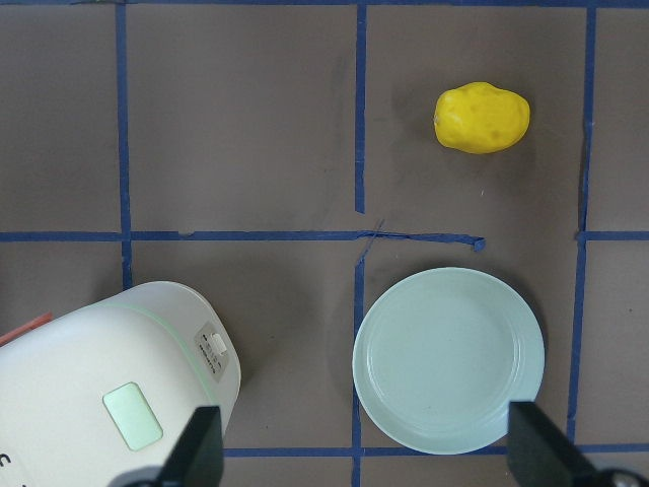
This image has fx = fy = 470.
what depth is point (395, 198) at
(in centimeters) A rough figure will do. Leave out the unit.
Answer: 49
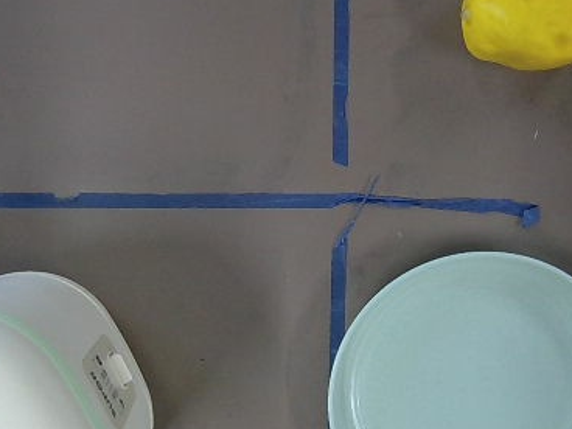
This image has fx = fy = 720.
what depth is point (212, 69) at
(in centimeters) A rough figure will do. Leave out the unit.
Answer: 47
